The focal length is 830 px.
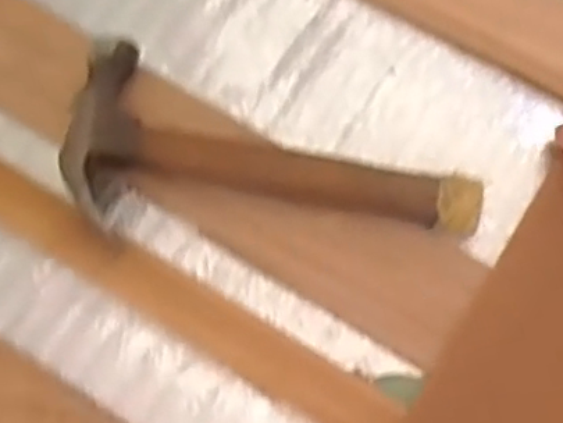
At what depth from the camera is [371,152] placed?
1.887 ft

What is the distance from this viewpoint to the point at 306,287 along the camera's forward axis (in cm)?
54.2

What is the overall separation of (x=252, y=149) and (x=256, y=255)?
0.228 feet

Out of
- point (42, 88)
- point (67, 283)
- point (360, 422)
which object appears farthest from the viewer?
point (42, 88)

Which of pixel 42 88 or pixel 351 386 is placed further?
pixel 42 88

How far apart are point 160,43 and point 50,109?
9.3 centimetres

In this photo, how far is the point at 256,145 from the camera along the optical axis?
0.55 meters

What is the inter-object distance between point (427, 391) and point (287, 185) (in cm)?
15.8

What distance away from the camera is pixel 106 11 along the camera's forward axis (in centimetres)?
63.1

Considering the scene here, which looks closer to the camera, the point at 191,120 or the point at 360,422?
the point at 360,422

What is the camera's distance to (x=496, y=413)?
1.632ft

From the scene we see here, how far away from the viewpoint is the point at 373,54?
606 millimetres

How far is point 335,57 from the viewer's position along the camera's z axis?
0.61 meters

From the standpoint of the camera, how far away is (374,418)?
503 mm

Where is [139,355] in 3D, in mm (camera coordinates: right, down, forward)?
(-89, 91, 529)

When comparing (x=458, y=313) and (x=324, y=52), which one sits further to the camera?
(x=324, y=52)

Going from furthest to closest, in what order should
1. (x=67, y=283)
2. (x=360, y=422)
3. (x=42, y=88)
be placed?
(x=42, y=88), (x=67, y=283), (x=360, y=422)

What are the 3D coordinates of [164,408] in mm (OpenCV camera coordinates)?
(-72, 121, 515)

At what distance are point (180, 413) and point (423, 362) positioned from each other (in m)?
0.15

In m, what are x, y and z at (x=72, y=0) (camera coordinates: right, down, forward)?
(-0.157, -0.158, 0.633)

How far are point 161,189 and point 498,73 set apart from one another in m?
0.25

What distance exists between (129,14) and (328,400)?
32.3 centimetres

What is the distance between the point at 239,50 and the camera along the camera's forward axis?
61.7 cm
